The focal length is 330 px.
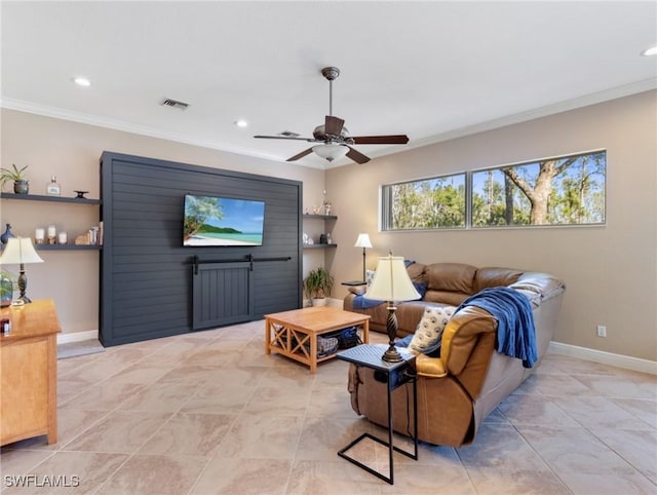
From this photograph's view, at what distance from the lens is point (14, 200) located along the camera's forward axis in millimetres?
3822

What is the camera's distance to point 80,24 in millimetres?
2439

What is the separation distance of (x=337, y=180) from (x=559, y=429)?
540 cm

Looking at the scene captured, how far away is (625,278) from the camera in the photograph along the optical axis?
3510 mm

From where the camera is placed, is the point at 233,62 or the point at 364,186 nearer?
the point at 233,62

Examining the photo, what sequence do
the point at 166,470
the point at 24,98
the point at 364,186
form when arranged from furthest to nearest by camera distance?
the point at 364,186 → the point at 24,98 → the point at 166,470

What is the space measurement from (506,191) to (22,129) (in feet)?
20.2

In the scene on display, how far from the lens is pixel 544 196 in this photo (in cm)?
419

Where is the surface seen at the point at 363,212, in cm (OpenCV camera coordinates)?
(68, -68, 626)

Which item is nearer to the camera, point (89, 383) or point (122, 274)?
point (89, 383)

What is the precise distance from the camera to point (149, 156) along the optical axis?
15.6 feet

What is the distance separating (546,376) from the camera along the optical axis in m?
3.28

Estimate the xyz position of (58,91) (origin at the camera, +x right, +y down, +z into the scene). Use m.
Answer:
(-2.94, -1.69, 3.55)

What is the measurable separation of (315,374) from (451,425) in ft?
5.35

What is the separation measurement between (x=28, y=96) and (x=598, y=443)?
20.2 ft

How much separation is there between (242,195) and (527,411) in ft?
15.1

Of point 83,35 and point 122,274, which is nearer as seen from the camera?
point 83,35

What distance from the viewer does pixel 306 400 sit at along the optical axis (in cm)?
279

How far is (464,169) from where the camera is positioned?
4.84 meters

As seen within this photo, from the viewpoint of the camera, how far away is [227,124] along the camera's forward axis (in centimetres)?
456

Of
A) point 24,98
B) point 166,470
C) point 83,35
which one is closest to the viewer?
point 166,470

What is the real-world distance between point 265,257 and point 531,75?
432 cm

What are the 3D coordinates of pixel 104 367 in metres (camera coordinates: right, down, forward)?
(-2.38, 1.27, 3.47)
